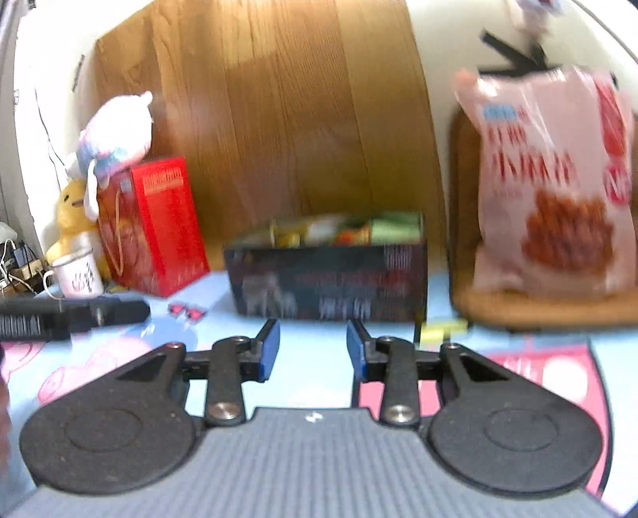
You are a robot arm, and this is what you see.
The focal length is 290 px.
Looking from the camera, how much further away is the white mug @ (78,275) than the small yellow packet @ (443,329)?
The white mug @ (78,275) is 151 millimeters farther back.
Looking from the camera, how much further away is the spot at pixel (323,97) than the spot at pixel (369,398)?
The spot at pixel (323,97) is 148 millimeters farther back.
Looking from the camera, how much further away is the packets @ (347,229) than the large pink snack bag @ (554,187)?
The packets @ (347,229) is 160 millimeters farther back.
